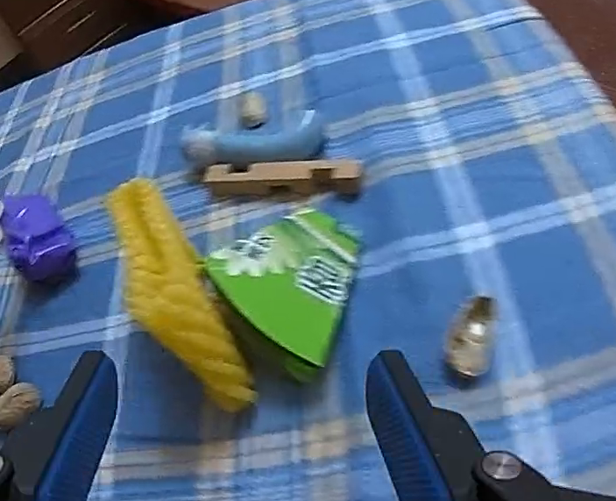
| the surface at (237, 273) distance to camera (centimetres) | 18.1 |
| more distant of the surface at (315, 428) / the surface at (385, 184) | surface at (385, 184) |
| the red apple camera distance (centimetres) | Red apple not found |
